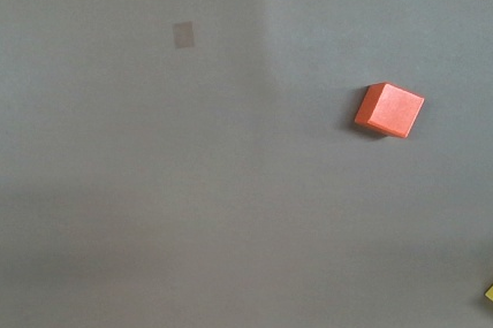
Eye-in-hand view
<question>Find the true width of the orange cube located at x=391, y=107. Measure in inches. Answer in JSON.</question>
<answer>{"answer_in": 2.3}</answer>
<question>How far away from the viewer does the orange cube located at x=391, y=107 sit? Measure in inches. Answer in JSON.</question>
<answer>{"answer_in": 19.6}</answer>
